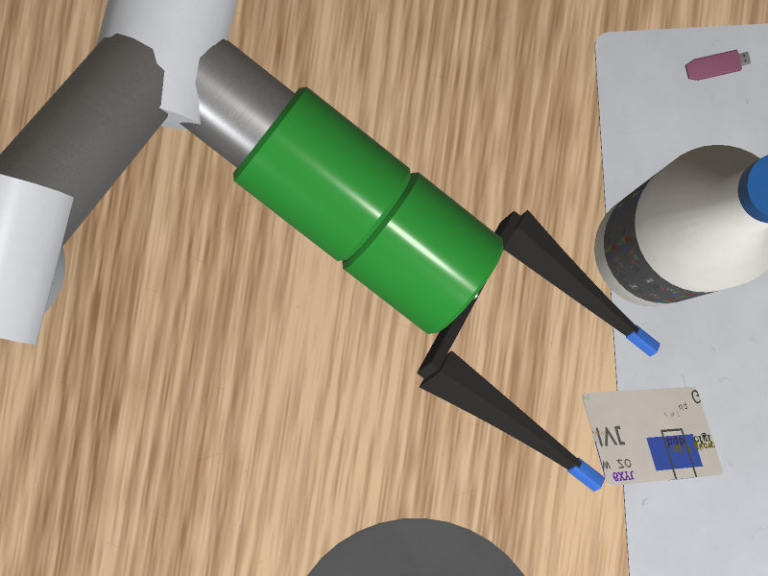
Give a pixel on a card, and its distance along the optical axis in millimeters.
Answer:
(651, 435), 784 millimeters

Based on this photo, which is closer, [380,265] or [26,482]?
[380,265]

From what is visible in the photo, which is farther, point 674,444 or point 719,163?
point 674,444

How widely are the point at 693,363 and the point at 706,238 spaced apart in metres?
0.234

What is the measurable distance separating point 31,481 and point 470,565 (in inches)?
11.52

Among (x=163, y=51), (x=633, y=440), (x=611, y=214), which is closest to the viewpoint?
(x=163, y=51)

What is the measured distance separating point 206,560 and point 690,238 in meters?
0.395

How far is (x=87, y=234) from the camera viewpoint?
3.027 feet

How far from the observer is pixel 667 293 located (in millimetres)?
807

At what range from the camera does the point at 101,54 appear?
69.7 centimetres

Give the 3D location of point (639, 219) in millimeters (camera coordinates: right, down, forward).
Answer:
(139, -37, 755)

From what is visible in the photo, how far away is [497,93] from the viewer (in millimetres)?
929

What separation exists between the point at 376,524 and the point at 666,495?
19.1cm

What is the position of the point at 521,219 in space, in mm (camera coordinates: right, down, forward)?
(79, -39, 793)

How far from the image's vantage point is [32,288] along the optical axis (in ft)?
2.079

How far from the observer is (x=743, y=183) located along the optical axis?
626 millimetres

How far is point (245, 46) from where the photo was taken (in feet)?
3.054

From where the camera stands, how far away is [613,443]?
2.521ft
